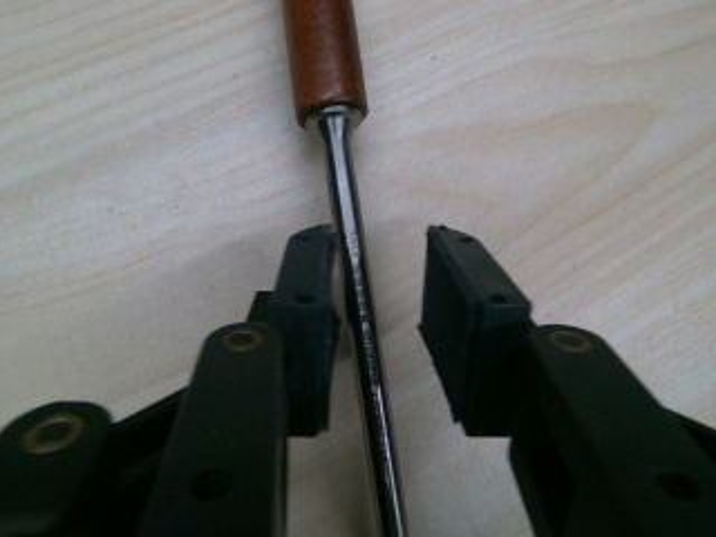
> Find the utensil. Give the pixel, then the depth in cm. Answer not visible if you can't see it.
[350, 224], 10.0 centimeters
